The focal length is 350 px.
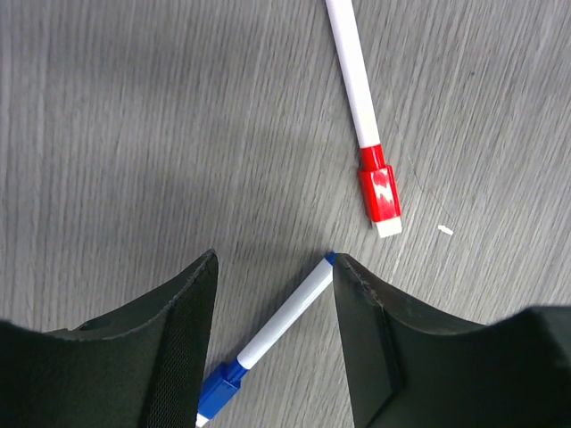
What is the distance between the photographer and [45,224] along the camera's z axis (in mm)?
156

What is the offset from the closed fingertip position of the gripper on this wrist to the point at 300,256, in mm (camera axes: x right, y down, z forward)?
(10, 1, 20)

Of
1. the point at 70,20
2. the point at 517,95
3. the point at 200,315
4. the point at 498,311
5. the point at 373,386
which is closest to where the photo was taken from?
the point at 373,386

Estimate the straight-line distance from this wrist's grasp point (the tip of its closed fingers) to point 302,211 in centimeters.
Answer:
2.7

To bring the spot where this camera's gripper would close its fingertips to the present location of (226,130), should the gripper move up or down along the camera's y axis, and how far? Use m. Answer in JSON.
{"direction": "up", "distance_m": 0.055}

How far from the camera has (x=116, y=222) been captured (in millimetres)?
158

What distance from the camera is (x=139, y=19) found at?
14.0 centimetres

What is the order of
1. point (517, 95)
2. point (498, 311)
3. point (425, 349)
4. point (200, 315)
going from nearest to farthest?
point (425, 349) → point (200, 315) → point (517, 95) → point (498, 311)

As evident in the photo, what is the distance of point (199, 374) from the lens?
4.45 inches

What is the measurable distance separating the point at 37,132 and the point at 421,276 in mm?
189

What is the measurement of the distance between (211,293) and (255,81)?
9.0 centimetres

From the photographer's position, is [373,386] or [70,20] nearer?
[373,386]

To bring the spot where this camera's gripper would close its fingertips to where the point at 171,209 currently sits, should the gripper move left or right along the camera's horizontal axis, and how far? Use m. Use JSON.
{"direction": "left", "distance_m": 0.049}

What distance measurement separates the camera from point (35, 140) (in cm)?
14.7

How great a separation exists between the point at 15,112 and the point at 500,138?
8.44 inches

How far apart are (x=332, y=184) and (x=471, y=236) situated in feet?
0.251

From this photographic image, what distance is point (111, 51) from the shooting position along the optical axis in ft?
0.465

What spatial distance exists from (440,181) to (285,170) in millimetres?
74

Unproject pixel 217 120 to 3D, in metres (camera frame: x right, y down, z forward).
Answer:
(-0.030, -0.041, 0.151)

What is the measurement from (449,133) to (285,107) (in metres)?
0.076

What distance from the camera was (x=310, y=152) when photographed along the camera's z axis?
15.8cm

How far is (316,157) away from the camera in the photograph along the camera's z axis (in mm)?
159

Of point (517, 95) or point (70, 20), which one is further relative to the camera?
point (517, 95)

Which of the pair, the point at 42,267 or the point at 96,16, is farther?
the point at 42,267

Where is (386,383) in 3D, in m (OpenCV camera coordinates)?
(0.022, 0.037, 0.078)

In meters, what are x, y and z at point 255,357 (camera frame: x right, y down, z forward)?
(-0.015, 0.069, 0.171)

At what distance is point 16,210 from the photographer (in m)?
0.154
